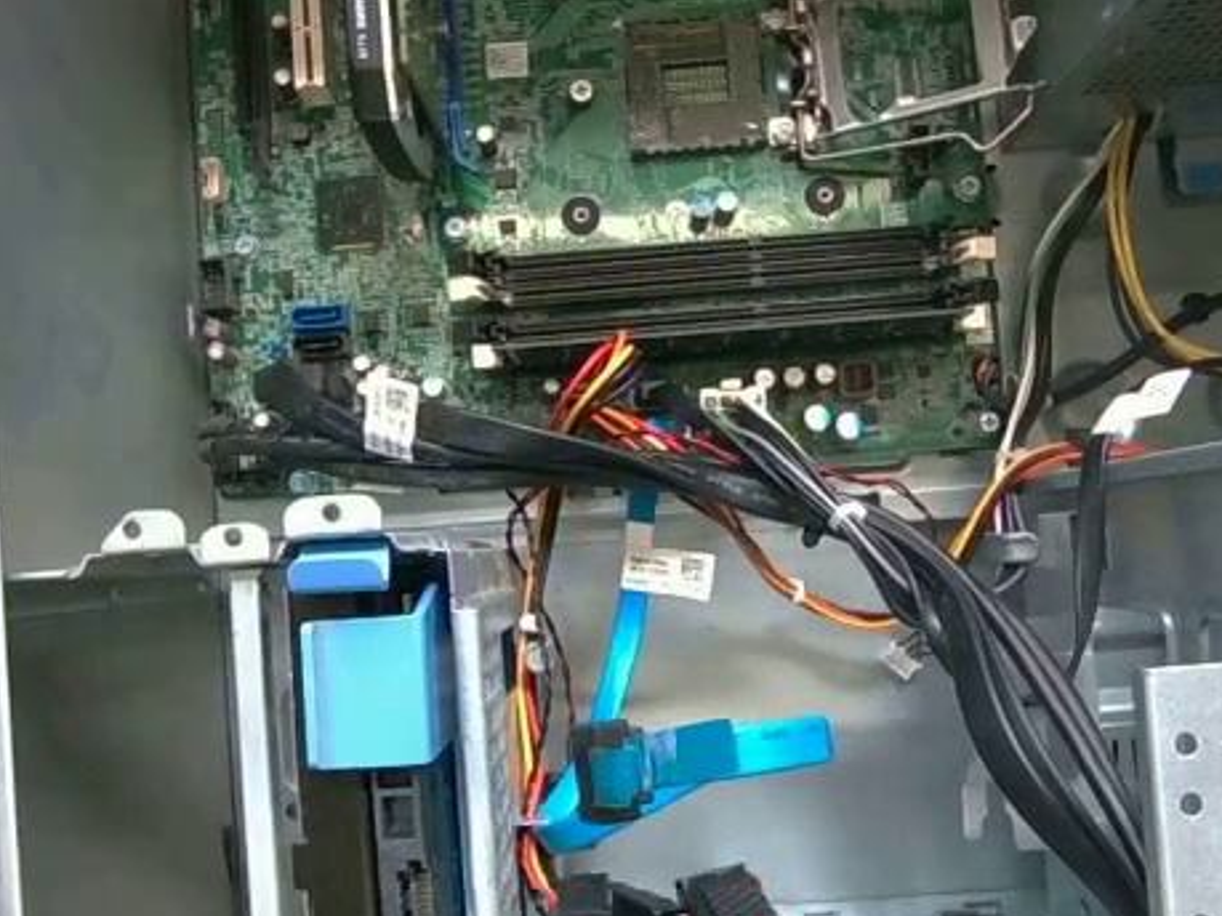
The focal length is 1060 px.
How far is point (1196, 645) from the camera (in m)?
0.221
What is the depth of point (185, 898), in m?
0.289
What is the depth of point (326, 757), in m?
0.186
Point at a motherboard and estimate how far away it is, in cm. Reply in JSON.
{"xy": [645, 134], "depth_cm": 32.5}
